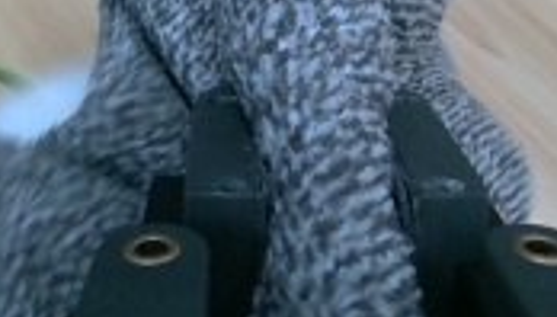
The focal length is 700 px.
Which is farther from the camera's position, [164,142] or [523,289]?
[164,142]

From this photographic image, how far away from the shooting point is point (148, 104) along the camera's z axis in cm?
12.7

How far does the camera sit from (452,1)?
0.247m

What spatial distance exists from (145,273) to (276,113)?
0.088 ft

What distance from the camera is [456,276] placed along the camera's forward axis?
7.9 centimetres

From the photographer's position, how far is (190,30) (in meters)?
0.118

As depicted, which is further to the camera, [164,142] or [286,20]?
[164,142]

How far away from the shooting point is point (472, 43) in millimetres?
241

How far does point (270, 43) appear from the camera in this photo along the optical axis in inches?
3.48

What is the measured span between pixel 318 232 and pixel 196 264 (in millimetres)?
15

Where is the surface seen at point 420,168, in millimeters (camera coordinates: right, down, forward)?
(16, 1, 81)

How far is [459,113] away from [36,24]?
17.6cm

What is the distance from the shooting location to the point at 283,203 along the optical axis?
8.2 cm

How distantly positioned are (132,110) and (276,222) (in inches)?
2.22

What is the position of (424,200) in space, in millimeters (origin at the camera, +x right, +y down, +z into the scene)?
(16, 4, 77)

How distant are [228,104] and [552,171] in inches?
6.24

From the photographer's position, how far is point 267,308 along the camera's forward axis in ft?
0.264

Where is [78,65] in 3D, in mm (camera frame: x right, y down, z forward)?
(-72, -34, 247)

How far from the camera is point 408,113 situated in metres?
0.093

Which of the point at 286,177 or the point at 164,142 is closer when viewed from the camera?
the point at 286,177
